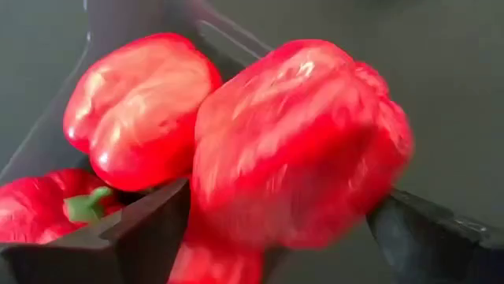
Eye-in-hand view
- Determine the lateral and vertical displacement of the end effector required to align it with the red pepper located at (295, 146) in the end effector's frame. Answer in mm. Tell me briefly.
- 2 mm right and 30 mm up, roughly.
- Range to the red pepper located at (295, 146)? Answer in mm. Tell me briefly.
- Estimated at 74 mm.
